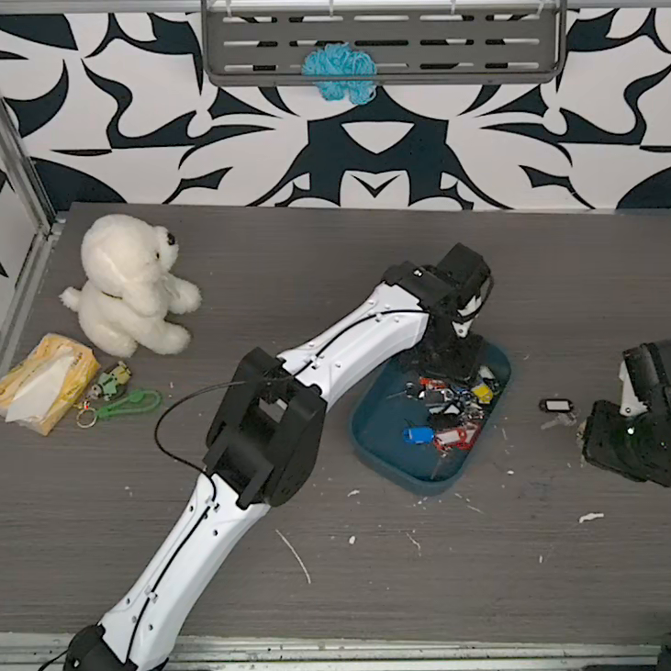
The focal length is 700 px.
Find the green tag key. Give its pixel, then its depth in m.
(109, 396), 0.984 m
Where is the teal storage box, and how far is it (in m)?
(379, 422), 0.969 m
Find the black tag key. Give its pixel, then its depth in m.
(563, 410), 0.985 m
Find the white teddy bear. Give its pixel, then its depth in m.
(132, 297), 0.923 m
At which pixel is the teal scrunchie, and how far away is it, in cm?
(340, 72), 92.3 cm
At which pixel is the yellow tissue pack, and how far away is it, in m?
(50, 380), 0.966 m
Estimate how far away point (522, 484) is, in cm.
92.0
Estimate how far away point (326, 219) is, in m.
1.245
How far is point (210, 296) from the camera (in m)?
1.108
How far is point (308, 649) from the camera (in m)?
0.817
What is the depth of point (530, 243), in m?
1.230
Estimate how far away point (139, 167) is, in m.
1.184
